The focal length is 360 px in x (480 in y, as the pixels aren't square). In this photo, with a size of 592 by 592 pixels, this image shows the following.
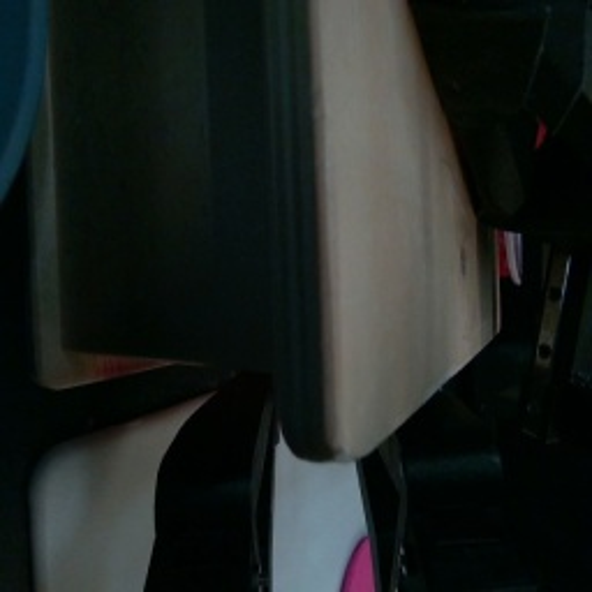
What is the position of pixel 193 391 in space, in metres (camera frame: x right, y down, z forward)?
(-0.044, 0.031, 0.155)

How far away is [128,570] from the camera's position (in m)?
0.130

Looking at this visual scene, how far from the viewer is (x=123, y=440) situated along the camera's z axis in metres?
0.129

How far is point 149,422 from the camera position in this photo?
0.137 m

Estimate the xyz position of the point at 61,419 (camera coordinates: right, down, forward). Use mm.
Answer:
(-76, 30, 116)

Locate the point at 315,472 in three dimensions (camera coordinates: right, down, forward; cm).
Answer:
(1.2, 8.2, 22.2)

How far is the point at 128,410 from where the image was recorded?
0.133 meters

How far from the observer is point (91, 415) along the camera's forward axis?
4.85 inches

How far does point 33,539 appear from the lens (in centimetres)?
10.9

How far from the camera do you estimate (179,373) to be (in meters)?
0.149

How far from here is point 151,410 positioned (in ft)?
0.458

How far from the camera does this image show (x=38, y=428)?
0.111 m

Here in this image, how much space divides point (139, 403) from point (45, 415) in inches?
1.22
